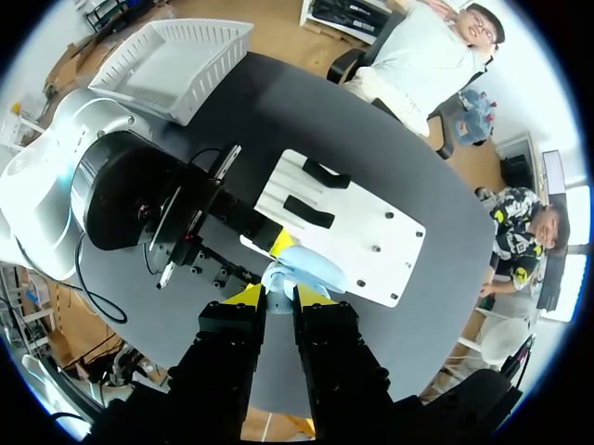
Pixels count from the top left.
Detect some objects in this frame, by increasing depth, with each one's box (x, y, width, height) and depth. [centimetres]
- white board: [255, 150, 171, 157]; 29.3 cm
- black office chair: [327, 11, 156, 148]; 52.4 cm

